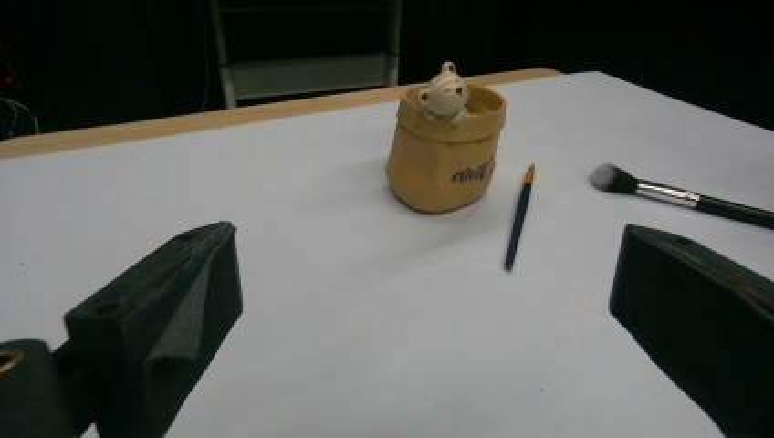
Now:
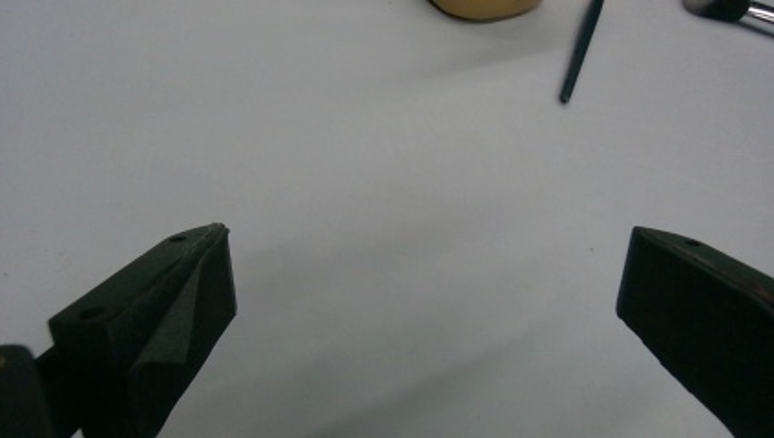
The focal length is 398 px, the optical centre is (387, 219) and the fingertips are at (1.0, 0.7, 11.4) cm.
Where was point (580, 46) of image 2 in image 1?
[517, 224]
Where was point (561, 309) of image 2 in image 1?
out of view
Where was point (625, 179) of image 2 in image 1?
[563, 328]
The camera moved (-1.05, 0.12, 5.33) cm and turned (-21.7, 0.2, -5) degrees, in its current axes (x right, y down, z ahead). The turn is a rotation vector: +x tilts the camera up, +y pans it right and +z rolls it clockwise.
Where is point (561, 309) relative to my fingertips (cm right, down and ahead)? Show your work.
In image 1: out of view, so can't triangulate
Depth by eye ≈ 13.8 cm
Right of the camera = (x − centre x) × depth ÷ focal length = (561 − 387) × 13.8 ÷ 398 = 6.0 cm
Down from the camera = (y − centre y) × depth ÷ focal length = (309 − 219) × 13.8 ÷ 398 = 3.1 cm
Offset = (right, down, depth) − fingertips = (6.0, 3.1, 13.8) − (1.0, 0.7, 11.4) = (5.0, 2.4, 2.4) cm
Between the fingers? no
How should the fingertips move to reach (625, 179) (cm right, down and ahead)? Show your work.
In image 1: (563, 328)
Lens distortion: small
Corrected for the turn = (563, 328) rotated by (21.7, -0.2, 5) degrees = (552, 189)
Disparity in x = 552 − 625 = -73 px
Pixels from centre = 552 − 387 = 165 px
Depth = (focal length × move right − pixels from centre × move ahead) ÷ disparity = (398 × (-1.05) − 165 × 5.33) ÷ (-73) = (-417.9 − 879.45) ÷ (-73) = -1297.35 ÷ (-73) = 17.8 cm
Right of the camera = (x − centre x) × depth ÷ focal length = (625 − 387) × 17.8 ÷ 398 = 10.6 cm
Down from the camera = (y − centre y) × depth ÷ focal length = (179 − 219) × 17.8 ÷ 398 = -1.8 cm
Offset = (right, down, depth) − fingertips = (10.6, -1.8, 17.8) − (1.0, 0.7, 11.4) = (9.6, -2.5, 6.4) cm
Between the fingers? no
